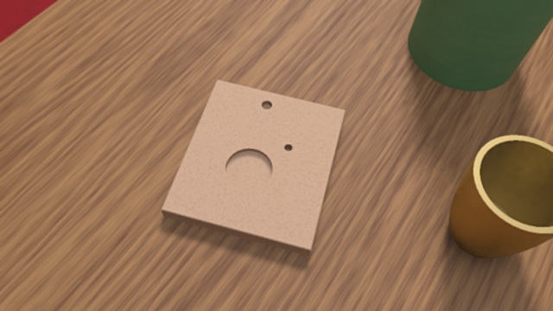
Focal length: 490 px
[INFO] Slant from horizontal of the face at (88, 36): 0°
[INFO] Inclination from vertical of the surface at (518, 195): 11°
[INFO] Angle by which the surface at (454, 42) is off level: 90°
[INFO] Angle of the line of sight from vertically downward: 31°
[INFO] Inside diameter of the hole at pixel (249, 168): 1 inch
